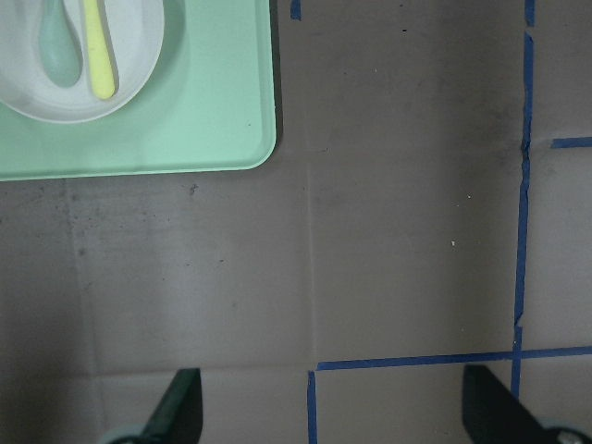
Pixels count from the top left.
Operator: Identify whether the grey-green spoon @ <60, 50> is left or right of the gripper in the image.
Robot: Hmm, left.
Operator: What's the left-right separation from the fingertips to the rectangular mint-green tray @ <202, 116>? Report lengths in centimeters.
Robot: 11.2 cm left, approximately.
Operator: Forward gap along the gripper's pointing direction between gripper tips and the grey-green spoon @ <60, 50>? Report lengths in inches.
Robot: 11.0 in in the pointing direction.
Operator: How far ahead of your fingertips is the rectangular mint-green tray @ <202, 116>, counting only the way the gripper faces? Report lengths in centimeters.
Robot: 29.1 cm along the approach axis.
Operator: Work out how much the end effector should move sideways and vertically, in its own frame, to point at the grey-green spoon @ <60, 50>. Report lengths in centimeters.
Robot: Move the gripper 24.8 cm left and 20.0 cm up.
